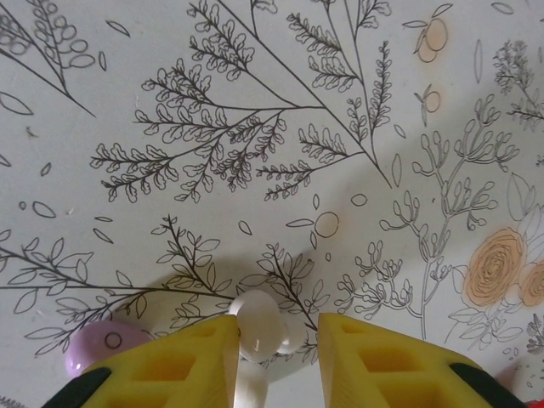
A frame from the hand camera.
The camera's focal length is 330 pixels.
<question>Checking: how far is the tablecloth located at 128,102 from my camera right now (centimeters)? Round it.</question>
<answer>8</answer>
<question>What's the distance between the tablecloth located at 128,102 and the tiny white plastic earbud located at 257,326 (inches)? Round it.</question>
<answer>3</answer>
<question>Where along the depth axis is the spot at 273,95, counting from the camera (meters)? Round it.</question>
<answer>0.09</answer>
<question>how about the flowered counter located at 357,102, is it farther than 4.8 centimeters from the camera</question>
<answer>yes</answer>
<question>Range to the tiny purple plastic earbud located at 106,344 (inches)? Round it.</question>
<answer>3</answer>
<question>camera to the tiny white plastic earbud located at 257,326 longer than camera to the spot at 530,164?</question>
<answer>no</answer>
